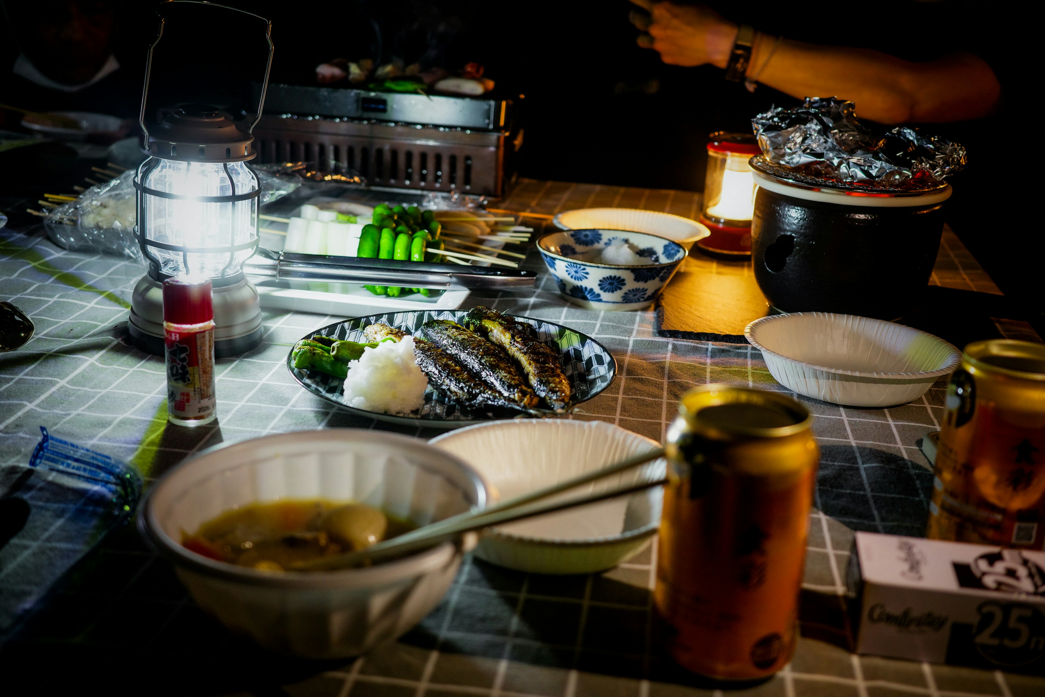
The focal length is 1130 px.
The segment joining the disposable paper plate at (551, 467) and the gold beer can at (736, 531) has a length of 18.3 cm.
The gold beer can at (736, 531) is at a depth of 47.1 cm.
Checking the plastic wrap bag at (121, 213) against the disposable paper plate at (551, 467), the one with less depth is the disposable paper plate.
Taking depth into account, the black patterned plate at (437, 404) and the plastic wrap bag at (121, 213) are 48.1 cm apart.
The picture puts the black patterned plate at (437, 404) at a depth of 74.3 cm.
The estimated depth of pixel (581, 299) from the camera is 98.6 cm.
